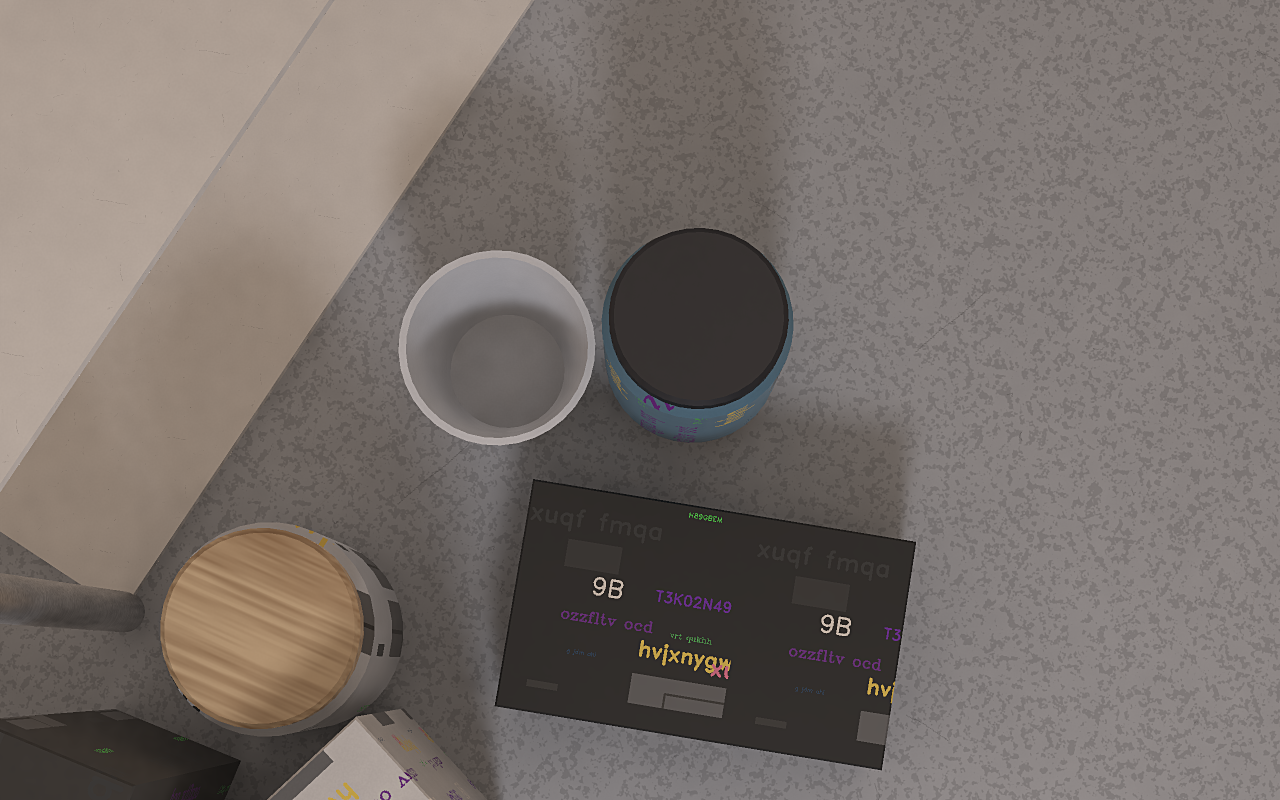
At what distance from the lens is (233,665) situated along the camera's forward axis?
888 millimetres

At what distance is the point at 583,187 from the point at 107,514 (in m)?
0.26

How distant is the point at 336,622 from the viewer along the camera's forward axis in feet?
2.92

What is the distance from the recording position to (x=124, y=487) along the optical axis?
102.8cm

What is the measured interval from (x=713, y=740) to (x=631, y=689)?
0.04m

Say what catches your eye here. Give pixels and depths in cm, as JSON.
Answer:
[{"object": "jar", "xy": [280, 630], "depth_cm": 89.0}]

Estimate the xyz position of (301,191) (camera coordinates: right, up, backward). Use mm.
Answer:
(-151, 93, -1043)

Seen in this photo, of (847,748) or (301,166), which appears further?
(301,166)

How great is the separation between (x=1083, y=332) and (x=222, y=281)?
383mm

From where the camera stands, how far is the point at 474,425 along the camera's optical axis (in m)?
1.00

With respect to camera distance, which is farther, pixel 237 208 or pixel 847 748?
pixel 237 208

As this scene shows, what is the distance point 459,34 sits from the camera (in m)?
1.05

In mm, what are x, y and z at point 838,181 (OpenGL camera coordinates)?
(89, 98, -1050)

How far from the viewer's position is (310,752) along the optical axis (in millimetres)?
1021

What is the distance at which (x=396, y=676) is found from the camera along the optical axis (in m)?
1.02

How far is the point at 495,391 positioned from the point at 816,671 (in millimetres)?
191

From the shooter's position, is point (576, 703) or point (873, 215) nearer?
point (576, 703)

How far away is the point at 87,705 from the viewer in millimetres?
1023
